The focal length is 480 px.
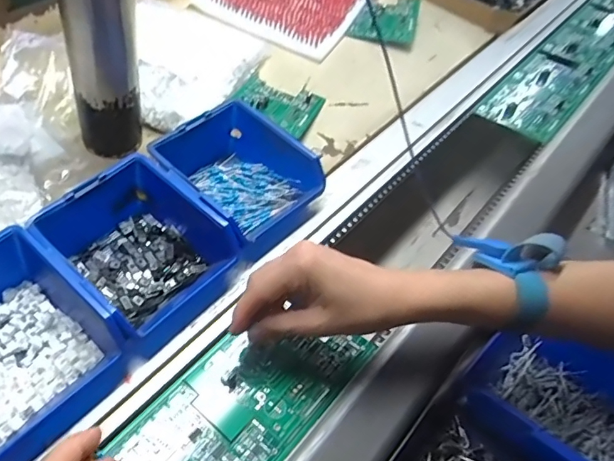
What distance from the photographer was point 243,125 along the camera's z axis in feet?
1.61

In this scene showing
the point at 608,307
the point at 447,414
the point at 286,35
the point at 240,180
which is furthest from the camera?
the point at 286,35

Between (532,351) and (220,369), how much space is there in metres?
0.27

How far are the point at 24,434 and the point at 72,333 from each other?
8.1 centimetres

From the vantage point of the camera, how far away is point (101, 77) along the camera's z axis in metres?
0.41

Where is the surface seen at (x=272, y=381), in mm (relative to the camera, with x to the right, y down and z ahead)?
(-28, 115, 361)

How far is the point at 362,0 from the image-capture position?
2.389 ft

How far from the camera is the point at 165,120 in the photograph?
1.690 feet

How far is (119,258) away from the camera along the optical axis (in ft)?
1.32

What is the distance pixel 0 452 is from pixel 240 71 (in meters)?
0.46

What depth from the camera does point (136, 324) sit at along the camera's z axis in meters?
0.36

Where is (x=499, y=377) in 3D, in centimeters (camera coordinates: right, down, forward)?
(15.8, 12.5, 42.8)

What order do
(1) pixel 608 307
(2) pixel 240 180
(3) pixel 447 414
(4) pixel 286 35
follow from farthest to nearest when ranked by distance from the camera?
1. (4) pixel 286 35
2. (2) pixel 240 180
3. (3) pixel 447 414
4. (1) pixel 608 307

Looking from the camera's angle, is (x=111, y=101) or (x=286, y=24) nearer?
(x=111, y=101)

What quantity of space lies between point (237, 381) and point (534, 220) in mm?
556

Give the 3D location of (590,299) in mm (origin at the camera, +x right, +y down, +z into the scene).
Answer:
(184, 47, 348)

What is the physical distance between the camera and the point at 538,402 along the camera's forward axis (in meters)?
0.42

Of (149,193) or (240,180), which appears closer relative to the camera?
(149,193)

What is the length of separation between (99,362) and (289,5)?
58.3cm

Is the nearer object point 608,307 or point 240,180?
point 608,307

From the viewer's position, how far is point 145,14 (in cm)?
61.9

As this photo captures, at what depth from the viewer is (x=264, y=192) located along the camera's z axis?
1.564 ft

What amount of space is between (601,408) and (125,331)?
378 mm
